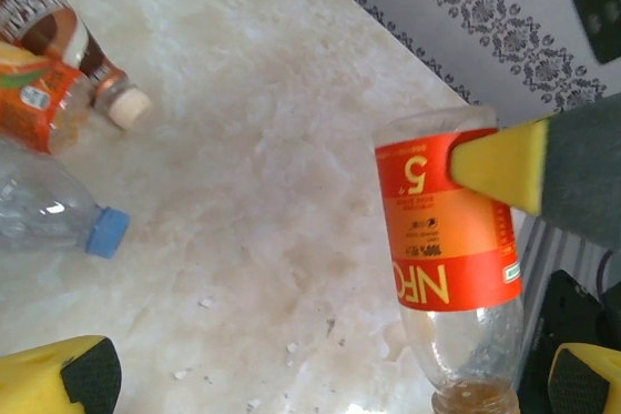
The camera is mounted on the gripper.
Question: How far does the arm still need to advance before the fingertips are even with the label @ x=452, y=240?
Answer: around 3.5 in

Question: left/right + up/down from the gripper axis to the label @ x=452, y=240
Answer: 2.0 in right, 0.9 in down

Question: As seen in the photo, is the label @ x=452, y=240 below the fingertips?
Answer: no

